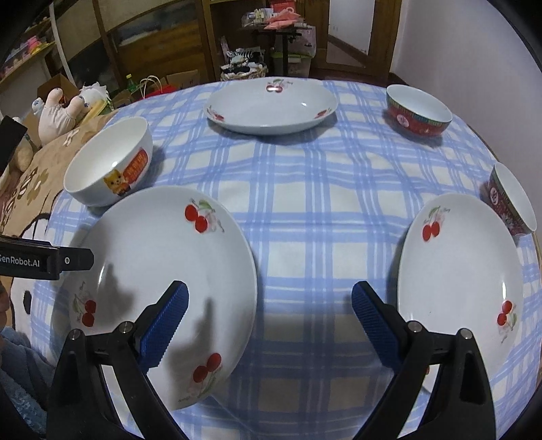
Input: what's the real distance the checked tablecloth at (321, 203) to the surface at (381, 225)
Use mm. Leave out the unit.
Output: 57
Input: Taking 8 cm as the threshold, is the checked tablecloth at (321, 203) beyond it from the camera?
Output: Yes.
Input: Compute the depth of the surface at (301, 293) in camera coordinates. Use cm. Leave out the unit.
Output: 15
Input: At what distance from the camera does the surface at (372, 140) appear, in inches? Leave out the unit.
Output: 9
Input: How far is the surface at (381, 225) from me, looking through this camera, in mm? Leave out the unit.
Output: 163
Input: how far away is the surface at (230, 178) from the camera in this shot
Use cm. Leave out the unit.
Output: 19
